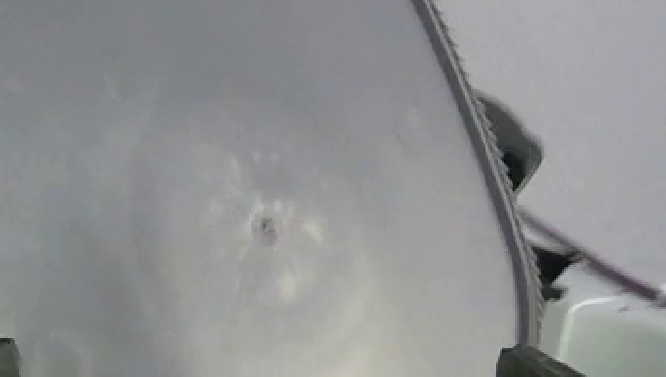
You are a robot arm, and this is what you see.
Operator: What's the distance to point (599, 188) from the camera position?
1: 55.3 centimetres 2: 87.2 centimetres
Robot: 2: 87.2 centimetres
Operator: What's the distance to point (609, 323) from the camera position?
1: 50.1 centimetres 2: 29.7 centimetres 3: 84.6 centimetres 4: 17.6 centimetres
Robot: 1: 50.1 centimetres
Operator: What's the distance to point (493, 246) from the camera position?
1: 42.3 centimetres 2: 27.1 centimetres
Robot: 2: 27.1 centimetres
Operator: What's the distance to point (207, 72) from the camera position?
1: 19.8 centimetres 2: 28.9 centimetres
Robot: 1: 19.8 centimetres
